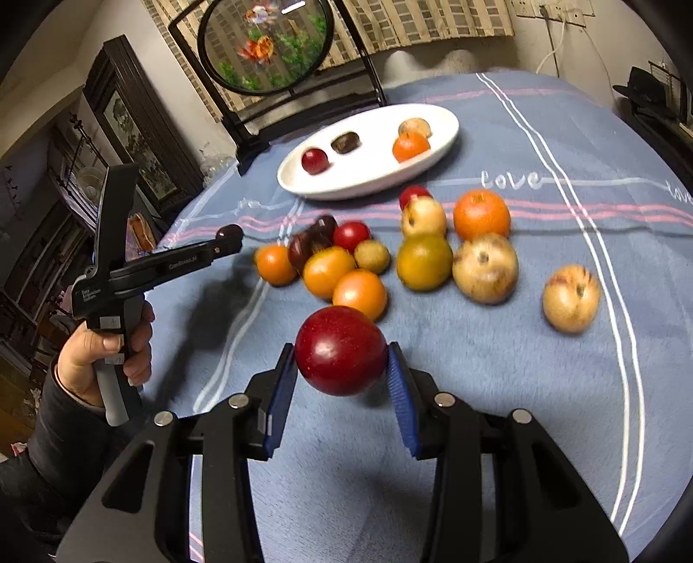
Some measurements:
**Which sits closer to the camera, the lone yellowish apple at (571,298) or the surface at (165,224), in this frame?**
lone yellowish apple at (571,298)

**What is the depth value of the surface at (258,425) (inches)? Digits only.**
2.7

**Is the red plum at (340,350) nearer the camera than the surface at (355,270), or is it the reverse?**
red plum at (340,350)

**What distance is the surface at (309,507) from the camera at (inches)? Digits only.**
4.5

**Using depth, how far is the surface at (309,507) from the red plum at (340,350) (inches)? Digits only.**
4.3

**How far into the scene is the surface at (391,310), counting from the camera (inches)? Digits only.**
7.3

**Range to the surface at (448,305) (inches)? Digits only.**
6.6

